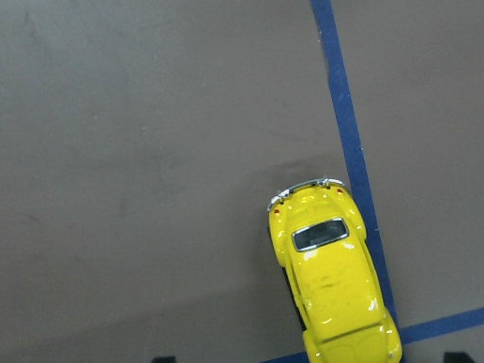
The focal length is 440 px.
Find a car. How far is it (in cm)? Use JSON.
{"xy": [317, 233], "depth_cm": 20.3}
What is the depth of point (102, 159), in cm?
22.8
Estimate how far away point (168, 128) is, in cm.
22.6
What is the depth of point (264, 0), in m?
0.219
